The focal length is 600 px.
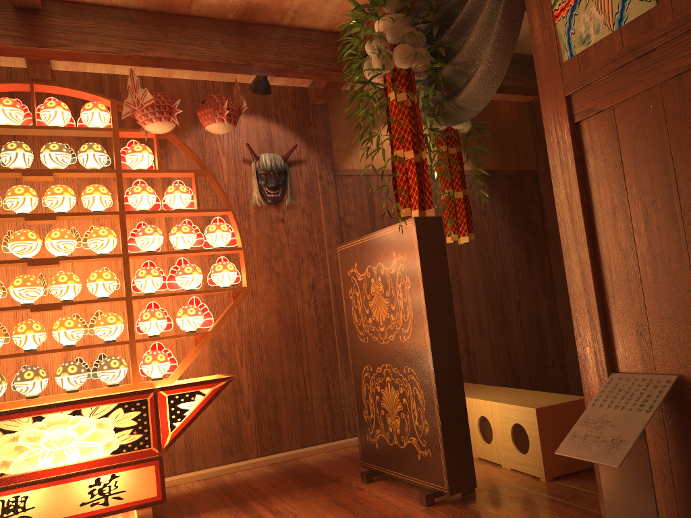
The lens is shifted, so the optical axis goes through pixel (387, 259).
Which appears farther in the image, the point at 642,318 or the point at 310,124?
the point at 310,124

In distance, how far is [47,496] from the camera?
2.65m

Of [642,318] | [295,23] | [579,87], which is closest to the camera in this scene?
[642,318]

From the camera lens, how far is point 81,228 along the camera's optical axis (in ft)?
11.6

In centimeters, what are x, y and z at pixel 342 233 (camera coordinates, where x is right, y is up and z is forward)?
(-32, 18, 427)

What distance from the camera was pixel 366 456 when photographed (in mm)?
3137

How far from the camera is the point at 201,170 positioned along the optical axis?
10.7ft

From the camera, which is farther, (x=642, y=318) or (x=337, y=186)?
(x=337, y=186)

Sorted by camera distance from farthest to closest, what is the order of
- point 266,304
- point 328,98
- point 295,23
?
point 328,98, point 266,304, point 295,23

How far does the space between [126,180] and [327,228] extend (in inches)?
52.3

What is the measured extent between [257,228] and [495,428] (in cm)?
201

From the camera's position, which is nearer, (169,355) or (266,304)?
(169,355)

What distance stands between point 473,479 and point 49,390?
2.40 meters

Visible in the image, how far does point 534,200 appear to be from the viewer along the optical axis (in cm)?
509

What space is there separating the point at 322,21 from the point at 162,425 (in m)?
2.33

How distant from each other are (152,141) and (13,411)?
6.01 ft

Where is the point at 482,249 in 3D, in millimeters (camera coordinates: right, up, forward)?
(768, 79, 4790)

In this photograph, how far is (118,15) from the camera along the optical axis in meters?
3.00

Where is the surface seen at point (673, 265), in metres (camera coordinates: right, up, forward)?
(0.84, -0.02, 1.74)

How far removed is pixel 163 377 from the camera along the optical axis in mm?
3618

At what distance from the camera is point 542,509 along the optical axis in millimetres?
2366

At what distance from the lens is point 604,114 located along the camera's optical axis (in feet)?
6.34

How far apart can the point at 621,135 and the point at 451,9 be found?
1224 millimetres
